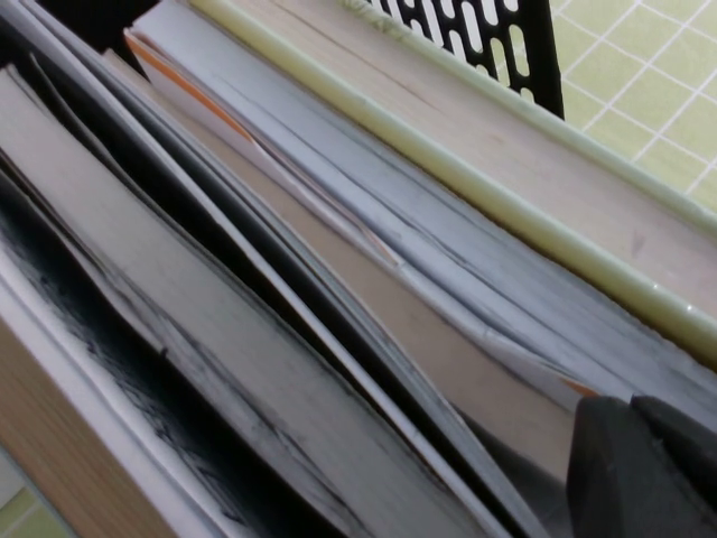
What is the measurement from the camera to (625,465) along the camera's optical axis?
0.091m

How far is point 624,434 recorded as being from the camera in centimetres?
9.9

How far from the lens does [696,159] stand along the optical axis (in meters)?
0.496

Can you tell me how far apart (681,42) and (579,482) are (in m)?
0.540

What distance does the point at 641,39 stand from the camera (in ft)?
1.818

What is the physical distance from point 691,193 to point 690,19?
175 millimetres

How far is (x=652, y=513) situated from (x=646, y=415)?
0.093ft

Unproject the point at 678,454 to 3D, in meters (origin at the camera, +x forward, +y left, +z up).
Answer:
(0.094, -0.043, -0.024)

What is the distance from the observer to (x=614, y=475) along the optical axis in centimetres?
9.0

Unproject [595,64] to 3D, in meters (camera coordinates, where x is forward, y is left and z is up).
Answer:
(0.545, -0.186, 0.168)

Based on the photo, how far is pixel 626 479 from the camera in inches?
3.46

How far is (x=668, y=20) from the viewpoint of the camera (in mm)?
561

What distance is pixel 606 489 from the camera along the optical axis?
0.299 ft

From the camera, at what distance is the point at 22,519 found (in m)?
0.420

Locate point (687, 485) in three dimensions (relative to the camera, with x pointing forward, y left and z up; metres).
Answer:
(0.086, -0.041, -0.026)
